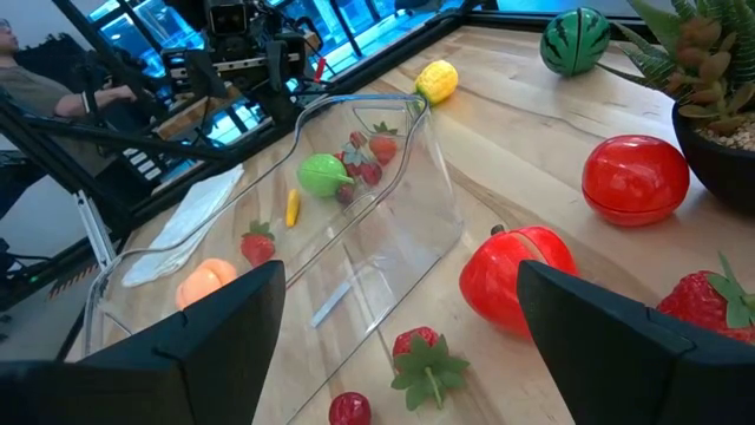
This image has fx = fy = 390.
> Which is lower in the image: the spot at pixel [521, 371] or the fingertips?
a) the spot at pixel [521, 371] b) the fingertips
a
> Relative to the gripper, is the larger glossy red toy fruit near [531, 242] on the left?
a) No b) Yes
a
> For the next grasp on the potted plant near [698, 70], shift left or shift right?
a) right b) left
a
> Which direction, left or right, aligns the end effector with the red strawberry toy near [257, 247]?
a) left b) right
a
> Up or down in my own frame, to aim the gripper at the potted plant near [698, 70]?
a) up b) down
a
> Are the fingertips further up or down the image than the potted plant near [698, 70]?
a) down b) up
a
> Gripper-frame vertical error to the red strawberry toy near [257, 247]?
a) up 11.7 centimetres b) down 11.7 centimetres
b
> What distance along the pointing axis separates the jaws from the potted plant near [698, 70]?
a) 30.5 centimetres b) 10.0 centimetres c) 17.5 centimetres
b
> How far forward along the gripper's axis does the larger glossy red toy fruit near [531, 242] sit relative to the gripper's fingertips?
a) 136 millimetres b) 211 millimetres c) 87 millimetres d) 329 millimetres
c
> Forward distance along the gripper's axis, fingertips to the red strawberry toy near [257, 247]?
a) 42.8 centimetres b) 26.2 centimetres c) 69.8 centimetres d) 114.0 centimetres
b
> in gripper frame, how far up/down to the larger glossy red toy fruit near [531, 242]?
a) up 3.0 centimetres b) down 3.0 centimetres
b
